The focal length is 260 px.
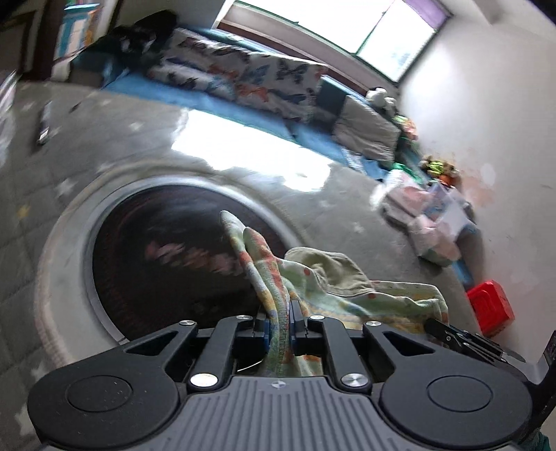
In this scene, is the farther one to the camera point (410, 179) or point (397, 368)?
point (410, 179)

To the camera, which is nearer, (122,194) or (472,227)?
(122,194)

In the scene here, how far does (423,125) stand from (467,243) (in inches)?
49.00

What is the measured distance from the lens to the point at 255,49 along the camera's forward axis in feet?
4.608

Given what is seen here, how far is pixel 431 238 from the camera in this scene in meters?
0.468

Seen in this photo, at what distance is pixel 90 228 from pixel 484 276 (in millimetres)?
1964

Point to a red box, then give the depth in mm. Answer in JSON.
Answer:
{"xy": [490, 309], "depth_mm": 1005}

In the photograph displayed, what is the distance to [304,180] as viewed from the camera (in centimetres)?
44.6

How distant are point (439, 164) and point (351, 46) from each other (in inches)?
60.13

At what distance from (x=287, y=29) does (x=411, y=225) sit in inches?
91.40

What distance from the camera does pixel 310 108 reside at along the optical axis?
1.665 meters

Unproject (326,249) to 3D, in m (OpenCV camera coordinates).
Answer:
(0.063, 0.006, 0.347)

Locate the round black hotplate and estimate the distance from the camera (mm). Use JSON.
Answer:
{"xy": [167, 257], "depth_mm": 233}

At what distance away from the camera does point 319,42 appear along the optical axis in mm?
1895

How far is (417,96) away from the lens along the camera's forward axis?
207.4 cm

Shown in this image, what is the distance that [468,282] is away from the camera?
1.337 meters

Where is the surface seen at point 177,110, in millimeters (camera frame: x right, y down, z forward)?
(-193, -255, 415)

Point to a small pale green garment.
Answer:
[334,278]

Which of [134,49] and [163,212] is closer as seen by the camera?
[163,212]

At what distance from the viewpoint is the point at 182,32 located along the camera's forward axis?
115.0 cm
